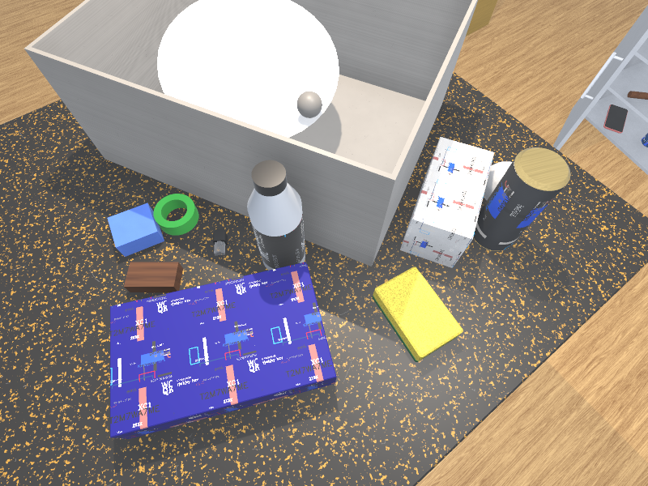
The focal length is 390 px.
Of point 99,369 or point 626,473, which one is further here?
point 626,473

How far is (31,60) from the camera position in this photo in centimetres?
187.5

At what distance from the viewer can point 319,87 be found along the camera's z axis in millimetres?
501

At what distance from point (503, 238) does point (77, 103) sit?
51.3 centimetres

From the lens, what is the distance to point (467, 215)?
0.422 m

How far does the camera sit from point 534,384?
1193 mm

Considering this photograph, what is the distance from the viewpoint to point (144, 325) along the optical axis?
395mm

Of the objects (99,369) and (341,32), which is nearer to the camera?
(99,369)

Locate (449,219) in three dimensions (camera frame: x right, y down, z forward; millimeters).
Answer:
(135, -26, 420)

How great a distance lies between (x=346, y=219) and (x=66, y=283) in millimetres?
337

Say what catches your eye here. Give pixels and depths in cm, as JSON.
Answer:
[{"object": "plate", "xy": [249, 61], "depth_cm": 51.1}, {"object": "block", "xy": [153, 277], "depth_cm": 44.6}, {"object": "can", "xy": [520, 197], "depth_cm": 39.0}, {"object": "sponge", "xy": [416, 313], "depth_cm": 41.9}]

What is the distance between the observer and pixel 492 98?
177.6 cm

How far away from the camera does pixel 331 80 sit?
49.8 cm

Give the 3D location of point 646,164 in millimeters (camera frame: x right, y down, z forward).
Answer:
(1305, -316, 1585)

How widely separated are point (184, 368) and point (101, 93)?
0.294 meters

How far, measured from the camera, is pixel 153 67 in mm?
563

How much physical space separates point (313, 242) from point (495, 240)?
21.6 centimetres

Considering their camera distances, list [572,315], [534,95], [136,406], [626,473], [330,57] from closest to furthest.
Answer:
1. [136,406]
2. [572,315]
3. [330,57]
4. [626,473]
5. [534,95]
